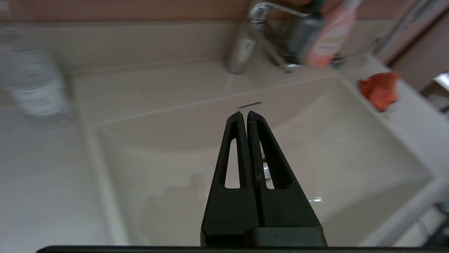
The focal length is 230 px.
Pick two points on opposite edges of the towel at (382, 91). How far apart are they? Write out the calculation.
Physical size ≈ 10.3 cm
Endpoints: (375, 73), (388, 106)
Size in pixels = √((388 − 375)² + (106 − 73)²) = 35 px
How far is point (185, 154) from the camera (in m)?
0.468
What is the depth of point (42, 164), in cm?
33.4
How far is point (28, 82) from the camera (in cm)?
29.6
